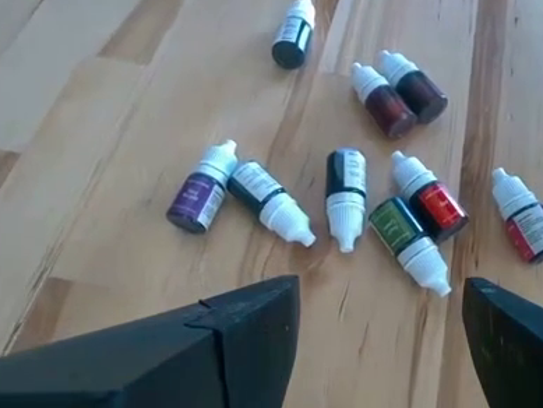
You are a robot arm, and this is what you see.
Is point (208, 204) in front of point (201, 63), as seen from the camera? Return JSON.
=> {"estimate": true}
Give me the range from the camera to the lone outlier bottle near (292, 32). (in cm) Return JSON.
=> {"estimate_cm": 25.3}
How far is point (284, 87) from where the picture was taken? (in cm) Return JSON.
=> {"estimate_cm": 25.7}
